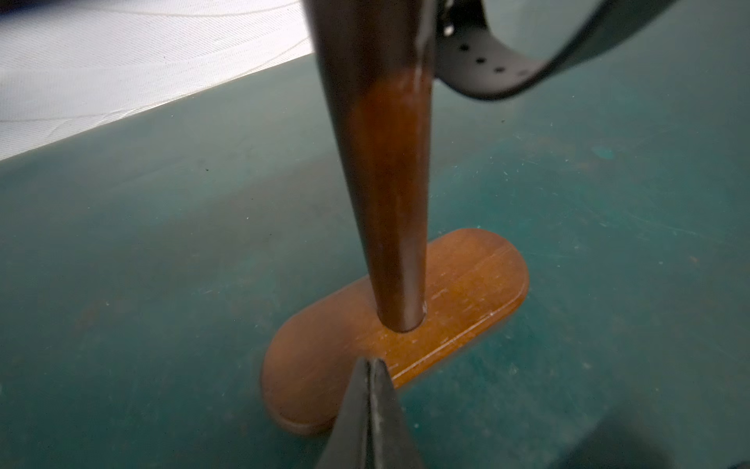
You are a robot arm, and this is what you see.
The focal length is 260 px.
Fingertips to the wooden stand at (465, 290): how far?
5.1 cm
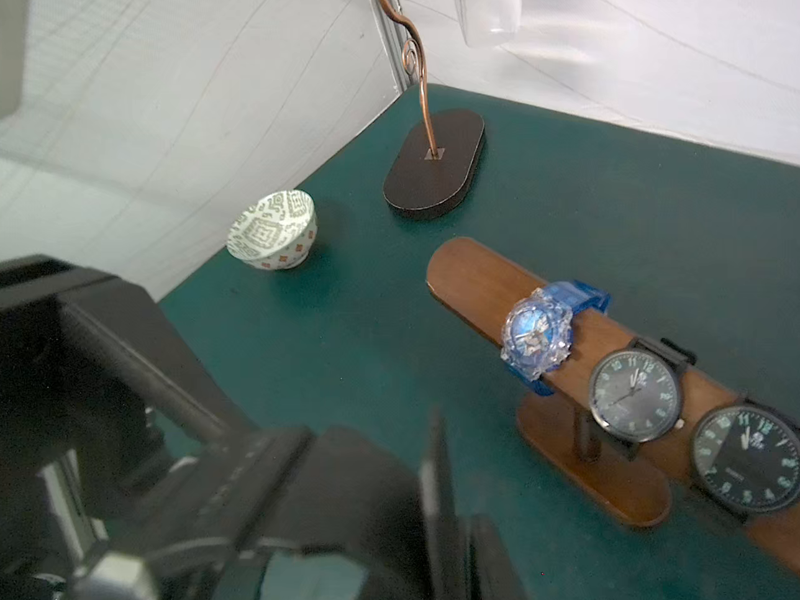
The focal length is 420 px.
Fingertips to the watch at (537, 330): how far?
13.7 cm
